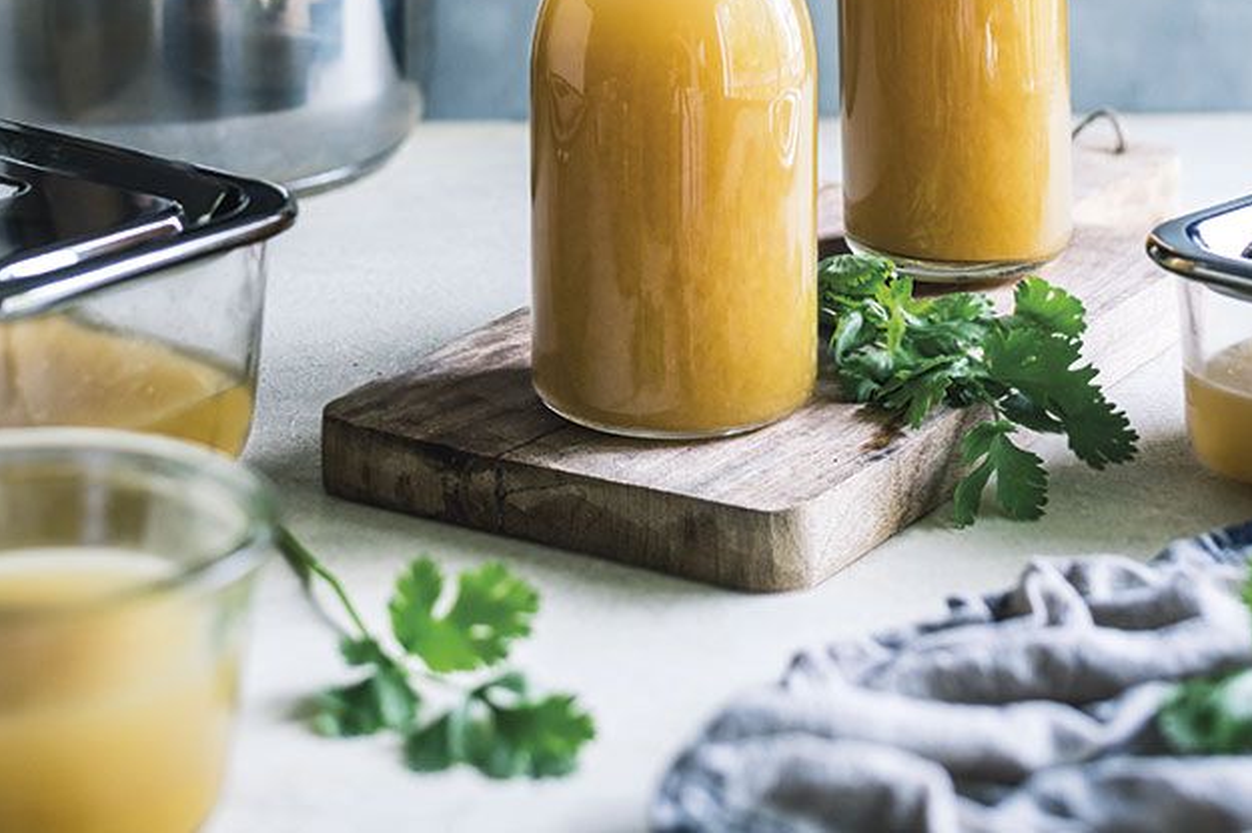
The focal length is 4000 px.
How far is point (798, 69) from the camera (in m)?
1.06
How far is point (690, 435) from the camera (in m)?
1.07
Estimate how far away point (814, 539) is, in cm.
102.5
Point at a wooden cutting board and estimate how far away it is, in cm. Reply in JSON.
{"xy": [720, 481], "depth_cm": 103.8}
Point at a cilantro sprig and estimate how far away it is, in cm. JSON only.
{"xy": [443, 673], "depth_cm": 96.5}
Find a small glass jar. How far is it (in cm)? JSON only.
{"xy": [676, 121], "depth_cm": 104.8}
